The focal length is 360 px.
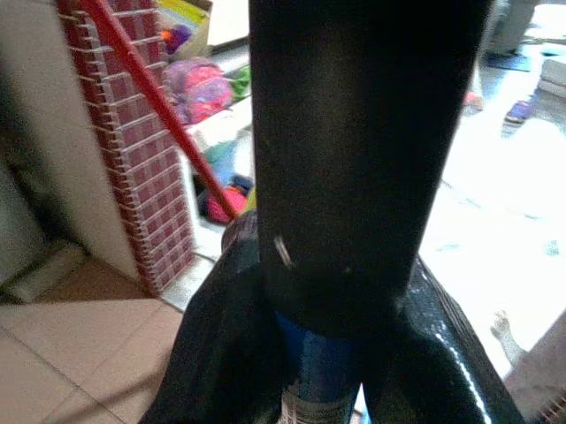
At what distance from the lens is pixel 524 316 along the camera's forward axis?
980mm

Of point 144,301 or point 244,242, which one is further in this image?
point 144,301

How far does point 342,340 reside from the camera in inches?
2.43

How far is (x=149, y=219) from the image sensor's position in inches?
35.15

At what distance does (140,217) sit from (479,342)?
2.910 feet

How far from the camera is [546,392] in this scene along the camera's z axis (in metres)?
0.59

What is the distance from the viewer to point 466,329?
6.2cm

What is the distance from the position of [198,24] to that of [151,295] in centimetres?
86.1

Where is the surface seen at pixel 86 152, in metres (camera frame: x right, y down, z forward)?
(-0.456, -0.126, 0.826)

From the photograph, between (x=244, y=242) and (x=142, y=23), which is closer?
(x=244, y=242)

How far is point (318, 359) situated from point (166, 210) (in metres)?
0.93

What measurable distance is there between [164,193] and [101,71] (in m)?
0.33

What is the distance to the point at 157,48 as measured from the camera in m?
0.75

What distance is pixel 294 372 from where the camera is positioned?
69 millimetres

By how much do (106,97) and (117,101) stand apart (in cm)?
2.5

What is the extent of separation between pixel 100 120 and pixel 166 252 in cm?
40.9

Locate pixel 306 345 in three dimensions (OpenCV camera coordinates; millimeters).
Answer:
(4, 25, 63)

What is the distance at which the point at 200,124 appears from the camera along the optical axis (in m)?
1.02

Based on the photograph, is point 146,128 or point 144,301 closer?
point 146,128

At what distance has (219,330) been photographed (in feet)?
0.18

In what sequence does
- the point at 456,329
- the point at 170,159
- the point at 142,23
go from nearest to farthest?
the point at 456,329, the point at 142,23, the point at 170,159

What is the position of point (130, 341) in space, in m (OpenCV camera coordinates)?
(-0.398, 0.350, 0.926)

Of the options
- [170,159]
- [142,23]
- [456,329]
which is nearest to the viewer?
[456,329]
